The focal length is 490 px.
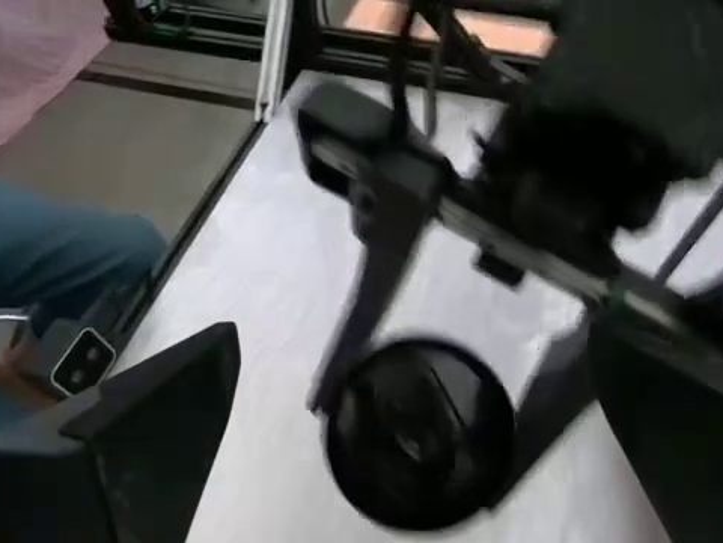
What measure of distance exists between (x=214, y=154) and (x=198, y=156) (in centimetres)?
5.5

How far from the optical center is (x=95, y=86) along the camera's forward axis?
1.910 m

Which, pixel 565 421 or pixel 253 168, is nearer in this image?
pixel 565 421

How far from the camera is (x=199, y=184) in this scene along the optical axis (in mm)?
1558

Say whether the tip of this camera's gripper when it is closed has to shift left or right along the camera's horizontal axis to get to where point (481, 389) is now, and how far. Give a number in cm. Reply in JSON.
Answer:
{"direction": "right", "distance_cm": 2.3}

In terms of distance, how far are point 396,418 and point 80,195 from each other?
1693 millimetres

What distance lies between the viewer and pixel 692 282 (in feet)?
1.348

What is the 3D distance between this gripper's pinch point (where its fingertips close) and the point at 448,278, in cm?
31.4

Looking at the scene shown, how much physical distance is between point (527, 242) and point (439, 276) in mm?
254

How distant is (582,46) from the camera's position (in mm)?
125

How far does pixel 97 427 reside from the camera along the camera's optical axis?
0.062 meters

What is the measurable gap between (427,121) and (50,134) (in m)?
1.728

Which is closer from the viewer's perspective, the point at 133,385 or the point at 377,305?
the point at 133,385

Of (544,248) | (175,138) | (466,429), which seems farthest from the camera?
(175,138)

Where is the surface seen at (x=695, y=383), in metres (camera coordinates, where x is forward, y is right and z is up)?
(0.076, 0.053, -0.018)

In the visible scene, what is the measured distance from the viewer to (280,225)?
45.5 cm

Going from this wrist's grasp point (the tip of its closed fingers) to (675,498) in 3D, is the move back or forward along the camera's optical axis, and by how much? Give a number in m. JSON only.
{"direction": "back", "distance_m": 0.027}

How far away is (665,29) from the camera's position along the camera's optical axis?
4.65 inches

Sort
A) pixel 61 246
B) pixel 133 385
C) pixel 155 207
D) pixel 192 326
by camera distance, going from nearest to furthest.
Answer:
pixel 133 385 < pixel 192 326 < pixel 61 246 < pixel 155 207

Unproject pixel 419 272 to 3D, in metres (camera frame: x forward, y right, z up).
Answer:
(0.421, 0.050, -0.001)

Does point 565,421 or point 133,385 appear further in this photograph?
point 565,421

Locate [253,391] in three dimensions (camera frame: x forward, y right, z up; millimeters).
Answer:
(361, -79, -88)

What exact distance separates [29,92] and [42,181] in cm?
50.2

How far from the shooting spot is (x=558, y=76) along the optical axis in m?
0.127

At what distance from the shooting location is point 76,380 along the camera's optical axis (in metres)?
0.334

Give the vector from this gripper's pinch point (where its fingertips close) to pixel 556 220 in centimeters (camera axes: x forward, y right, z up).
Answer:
(4.6, 5.0, 3.5)

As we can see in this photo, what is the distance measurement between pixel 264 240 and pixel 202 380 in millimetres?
365
